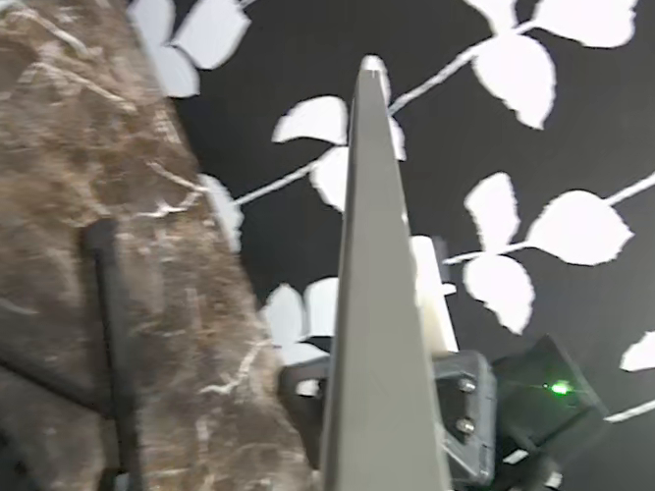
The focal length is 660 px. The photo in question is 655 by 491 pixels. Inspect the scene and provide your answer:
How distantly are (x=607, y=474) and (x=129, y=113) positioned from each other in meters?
0.64

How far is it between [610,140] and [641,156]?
0.123 feet

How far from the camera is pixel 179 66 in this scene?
84.4 centimetres

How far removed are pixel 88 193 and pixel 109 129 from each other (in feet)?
0.32

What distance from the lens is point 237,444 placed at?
559 millimetres

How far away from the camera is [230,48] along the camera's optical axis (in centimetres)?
82.9

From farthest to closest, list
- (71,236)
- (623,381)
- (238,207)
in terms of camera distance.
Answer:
(238,207) → (623,381) → (71,236)

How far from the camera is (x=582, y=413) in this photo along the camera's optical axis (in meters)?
0.42

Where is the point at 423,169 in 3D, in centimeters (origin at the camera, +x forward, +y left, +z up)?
(77.8, -11.4, 8.2)

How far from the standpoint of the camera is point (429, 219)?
78.0cm

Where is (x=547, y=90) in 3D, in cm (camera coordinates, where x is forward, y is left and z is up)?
(74.3, -24.8, 16.2)

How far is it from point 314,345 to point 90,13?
1.375ft

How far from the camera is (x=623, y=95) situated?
725 mm

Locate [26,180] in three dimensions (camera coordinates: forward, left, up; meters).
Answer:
(0.456, 0.202, 0.040)

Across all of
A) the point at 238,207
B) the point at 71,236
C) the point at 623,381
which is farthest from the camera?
the point at 238,207

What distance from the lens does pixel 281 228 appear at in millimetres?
821

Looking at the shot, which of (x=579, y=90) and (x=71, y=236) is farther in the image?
(x=579, y=90)

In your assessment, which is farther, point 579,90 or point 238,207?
point 238,207

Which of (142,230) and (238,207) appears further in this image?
(238,207)

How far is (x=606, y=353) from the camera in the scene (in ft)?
2.42

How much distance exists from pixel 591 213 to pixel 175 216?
1.486ft

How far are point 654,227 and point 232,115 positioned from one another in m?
0.51

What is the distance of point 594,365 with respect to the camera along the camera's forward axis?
74.0 cm
